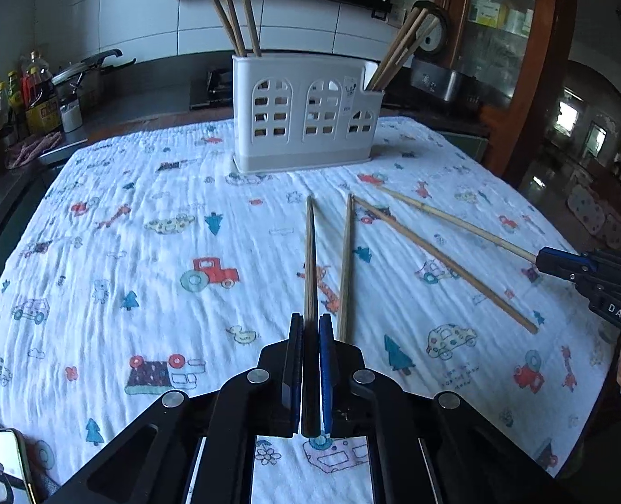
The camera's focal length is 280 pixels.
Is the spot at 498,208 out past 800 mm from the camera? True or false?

false

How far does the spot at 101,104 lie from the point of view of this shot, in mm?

671 mm

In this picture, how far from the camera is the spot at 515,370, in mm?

162 mm

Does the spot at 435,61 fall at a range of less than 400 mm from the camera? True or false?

false

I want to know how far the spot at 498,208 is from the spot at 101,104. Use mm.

1181 mm

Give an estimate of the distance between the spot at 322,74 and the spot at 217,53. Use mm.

879 mm

